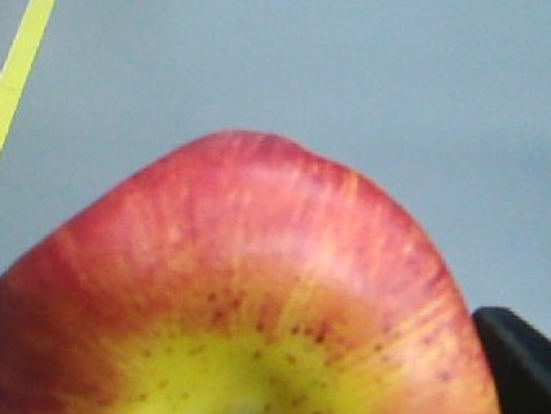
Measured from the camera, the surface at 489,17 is 5.2 feet away.
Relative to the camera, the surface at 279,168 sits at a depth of 0.3 feet.
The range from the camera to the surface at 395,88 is 4.9 feet.
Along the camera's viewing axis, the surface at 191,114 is 4.8 feet out.
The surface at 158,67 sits 5.0 feet from the camera.
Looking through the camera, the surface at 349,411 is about 0.3 feet away.
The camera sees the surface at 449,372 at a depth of 0.3 feet.
